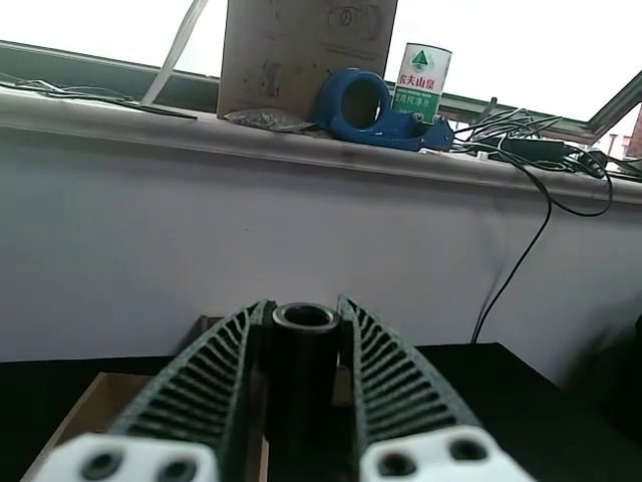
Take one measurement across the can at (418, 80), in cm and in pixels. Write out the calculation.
Physical size ≈ 5.6 cm
Edge pixels: (398, 75), (443, 87)
Size in pixels = sqrt((443 - 398)^2 + (87 - 75)^2) = 47 px
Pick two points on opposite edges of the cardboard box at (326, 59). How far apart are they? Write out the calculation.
Physical size ≈ 17.7 cm
Edge pixels: (223, 59), (386, 59)
Size in pixels = 386 - 223 = 163 px
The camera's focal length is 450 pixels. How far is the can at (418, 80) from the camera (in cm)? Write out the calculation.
Distance = focal length * physical size / size in pixels = 450 * 5.6 / 47 = 53.6 cm
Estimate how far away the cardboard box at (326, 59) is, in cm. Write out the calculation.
Distance = focal length * physical size / size in pixels = 450 * 17.7 / 163 = 48.9 cm
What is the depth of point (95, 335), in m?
0.50
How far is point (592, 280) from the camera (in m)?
0.70
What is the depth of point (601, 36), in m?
0.97
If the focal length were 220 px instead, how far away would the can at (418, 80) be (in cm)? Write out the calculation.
Distance = focal length * physical size / size in pixels = 220 * 5.6 / 47 = 26.2 cm
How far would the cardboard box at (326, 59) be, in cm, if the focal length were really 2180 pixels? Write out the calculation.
Distance = focal length * physical size / size in pixels = 2180 * 17.7 / 163 = 236.7 cm
